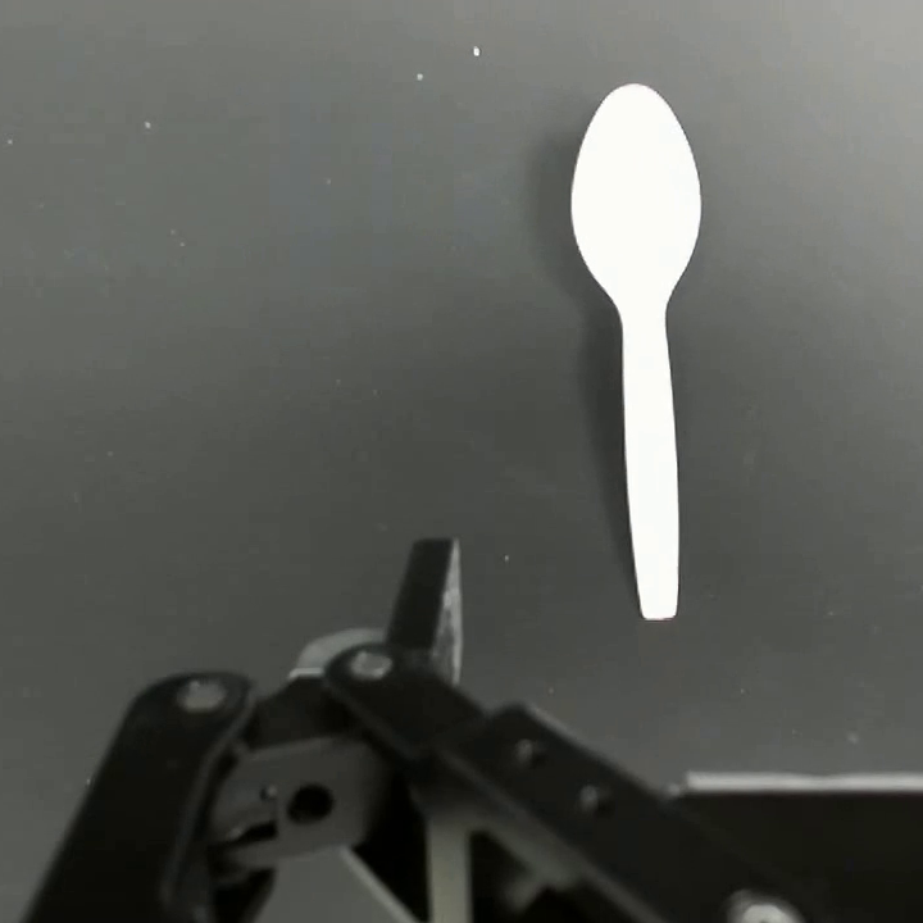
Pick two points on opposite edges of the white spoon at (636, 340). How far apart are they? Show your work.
Actual size ≈ 13.5 cm
Edge pixels: (636, 85), (636, 578)
Apparent size = 578 - 85 = 493 px
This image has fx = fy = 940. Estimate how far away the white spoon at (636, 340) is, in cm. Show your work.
Distance from the camera = focal length × actual size / apparent size = 940 × 13.5 / 493 = 25.7 cm
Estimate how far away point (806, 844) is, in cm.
8.8
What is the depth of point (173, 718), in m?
0.10
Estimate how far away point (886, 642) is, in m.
0.28
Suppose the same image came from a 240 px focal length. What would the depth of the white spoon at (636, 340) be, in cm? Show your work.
Distance from the camera = focal length × actual size / apparent size = 240 × 13.5 / 493 = 6.6 cm
